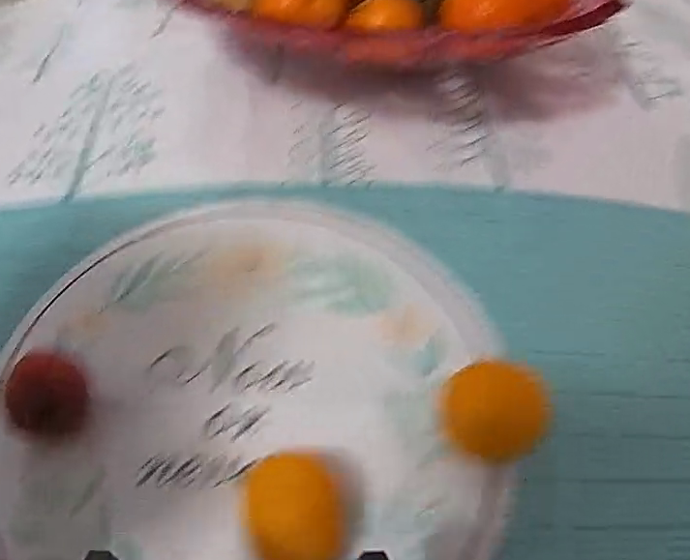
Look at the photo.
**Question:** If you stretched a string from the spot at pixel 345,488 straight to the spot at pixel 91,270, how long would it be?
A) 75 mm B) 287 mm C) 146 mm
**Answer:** C)

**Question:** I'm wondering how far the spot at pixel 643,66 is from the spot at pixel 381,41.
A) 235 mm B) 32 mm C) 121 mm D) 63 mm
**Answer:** A)

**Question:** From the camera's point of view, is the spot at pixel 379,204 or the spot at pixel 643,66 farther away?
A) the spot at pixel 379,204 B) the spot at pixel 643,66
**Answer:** B)

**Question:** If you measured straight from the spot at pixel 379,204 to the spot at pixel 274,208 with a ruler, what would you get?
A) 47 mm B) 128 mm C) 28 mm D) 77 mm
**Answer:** A)

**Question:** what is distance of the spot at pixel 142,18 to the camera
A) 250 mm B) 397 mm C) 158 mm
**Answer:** B)

